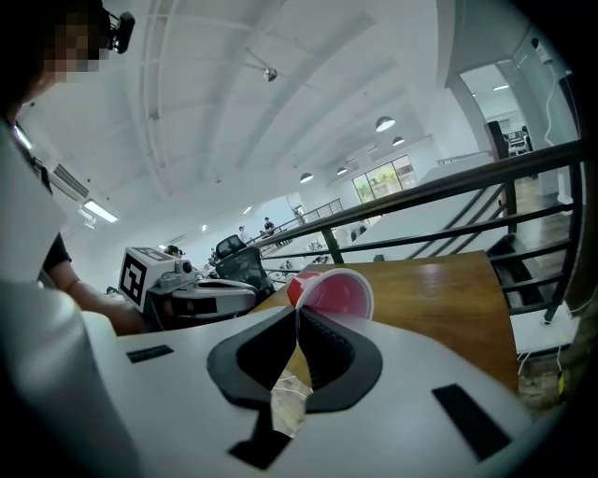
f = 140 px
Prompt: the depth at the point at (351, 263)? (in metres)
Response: 0.782 metres

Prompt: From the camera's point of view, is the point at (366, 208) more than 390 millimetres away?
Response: yes

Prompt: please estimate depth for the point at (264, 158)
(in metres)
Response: 4.457 metres

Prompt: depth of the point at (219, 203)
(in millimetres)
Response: 4412 millimetres

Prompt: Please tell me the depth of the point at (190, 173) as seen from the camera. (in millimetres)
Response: 3434 millimetres

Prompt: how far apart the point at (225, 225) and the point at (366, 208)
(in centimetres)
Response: 485.6 centimetres

